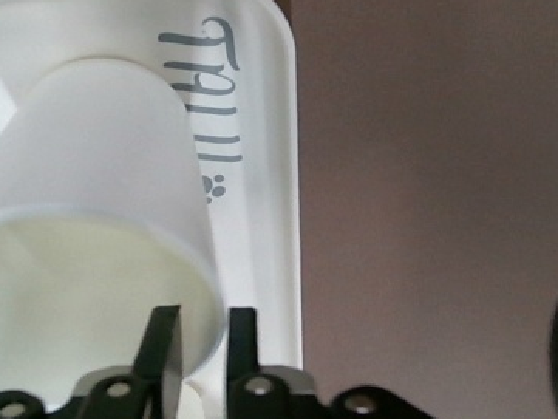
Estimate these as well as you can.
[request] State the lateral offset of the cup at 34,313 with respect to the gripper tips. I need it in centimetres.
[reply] Looks like 4.6 centimetres to the left.
